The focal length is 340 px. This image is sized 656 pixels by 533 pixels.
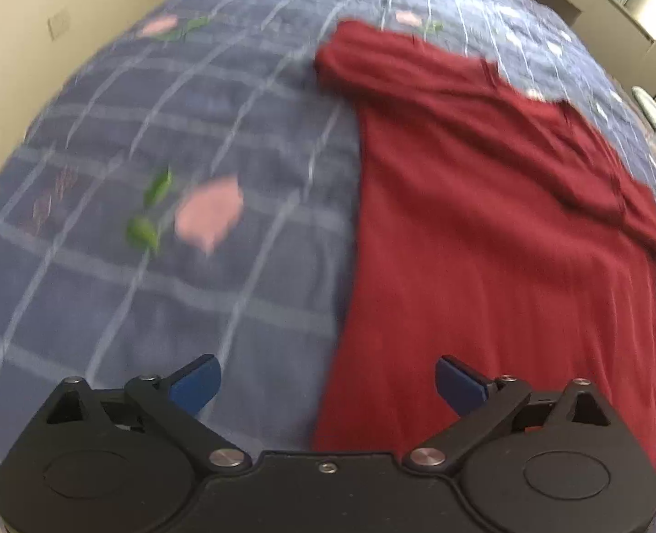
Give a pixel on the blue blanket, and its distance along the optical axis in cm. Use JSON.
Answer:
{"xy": [164, 281], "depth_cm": 17.8}

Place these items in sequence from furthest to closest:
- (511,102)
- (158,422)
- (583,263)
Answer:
(511,102) → (583,263) → (158,422)

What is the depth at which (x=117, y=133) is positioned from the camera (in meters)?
0.211

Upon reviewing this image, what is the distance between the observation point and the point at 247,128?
0.237m

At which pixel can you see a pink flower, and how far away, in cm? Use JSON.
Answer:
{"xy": [209, 215], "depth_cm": 20.0}

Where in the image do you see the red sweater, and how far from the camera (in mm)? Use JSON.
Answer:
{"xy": [498, 235], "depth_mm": 234}

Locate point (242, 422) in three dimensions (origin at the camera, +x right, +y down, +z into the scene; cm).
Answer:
(-4.2, 7.6, 15.4)

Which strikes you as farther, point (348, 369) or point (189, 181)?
point (189, 181)

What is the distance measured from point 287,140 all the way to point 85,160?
0.507ft

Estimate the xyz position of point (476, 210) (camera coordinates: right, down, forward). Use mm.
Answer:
(111, -43, 238)

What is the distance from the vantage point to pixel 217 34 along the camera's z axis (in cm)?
28.8

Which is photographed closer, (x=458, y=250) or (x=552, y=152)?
(x=458, y=250)

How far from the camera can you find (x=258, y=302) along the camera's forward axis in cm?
18.3

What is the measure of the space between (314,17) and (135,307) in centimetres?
38.3

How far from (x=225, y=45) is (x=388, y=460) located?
357mm

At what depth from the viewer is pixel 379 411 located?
0.157 m

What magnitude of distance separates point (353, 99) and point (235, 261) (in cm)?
17.8

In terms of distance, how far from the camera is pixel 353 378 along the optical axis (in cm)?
16.1

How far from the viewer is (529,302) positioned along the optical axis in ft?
0.716

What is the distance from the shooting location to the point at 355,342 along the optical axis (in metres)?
0.171
